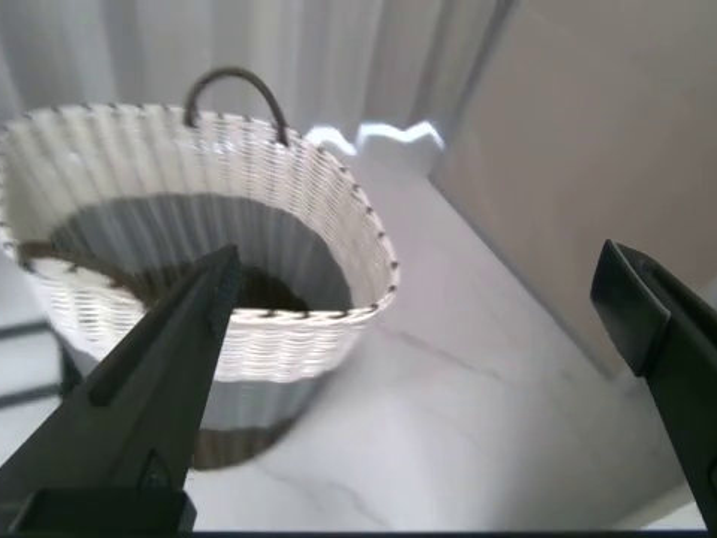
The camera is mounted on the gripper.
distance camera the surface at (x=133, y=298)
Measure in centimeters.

46.0 centimeters

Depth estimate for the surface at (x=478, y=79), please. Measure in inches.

51.1 inches

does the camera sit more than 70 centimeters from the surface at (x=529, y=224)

yes

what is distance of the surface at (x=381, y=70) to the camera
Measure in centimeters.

138.0 centimeters

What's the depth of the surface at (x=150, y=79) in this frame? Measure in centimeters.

119.3 centimeters

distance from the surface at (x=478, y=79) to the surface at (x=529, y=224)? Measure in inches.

16.7 inches

